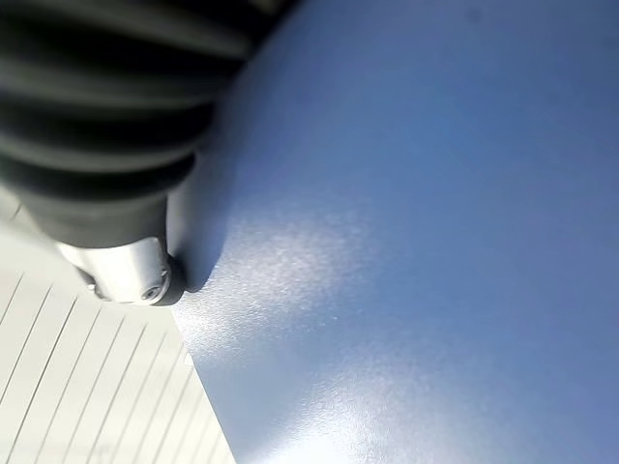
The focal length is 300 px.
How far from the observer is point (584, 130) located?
68 mm

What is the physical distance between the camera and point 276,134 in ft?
0.32

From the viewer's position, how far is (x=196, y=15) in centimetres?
10.9

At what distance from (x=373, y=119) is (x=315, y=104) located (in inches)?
0.92

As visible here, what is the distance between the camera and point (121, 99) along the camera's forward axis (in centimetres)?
10.6

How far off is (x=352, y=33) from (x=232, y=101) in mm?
50

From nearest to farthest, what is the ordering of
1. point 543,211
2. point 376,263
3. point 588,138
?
point 588,138
point 543,211
point 376,263

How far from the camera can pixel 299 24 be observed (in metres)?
0.11

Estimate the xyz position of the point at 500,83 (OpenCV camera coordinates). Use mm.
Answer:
(57, -46, 85)

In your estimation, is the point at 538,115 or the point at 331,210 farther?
the point at 331,210

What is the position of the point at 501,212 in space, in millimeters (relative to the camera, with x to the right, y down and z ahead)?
(66, -11, 98)

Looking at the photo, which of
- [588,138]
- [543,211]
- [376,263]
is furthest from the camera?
[376,263]

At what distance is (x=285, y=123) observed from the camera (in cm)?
9.4

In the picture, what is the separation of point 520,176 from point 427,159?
2.6cm

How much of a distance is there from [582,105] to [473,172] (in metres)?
0.03

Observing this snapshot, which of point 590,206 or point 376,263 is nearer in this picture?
point 590,206

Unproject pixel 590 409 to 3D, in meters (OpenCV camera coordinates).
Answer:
(0.091, 0.050, 0.092)

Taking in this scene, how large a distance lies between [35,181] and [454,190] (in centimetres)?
16.1

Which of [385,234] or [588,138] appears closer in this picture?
[588,138]

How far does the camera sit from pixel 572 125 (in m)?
0.07

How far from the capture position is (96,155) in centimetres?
10.9

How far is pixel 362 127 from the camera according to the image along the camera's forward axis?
0.307 feet

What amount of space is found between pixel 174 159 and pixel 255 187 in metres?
0.04
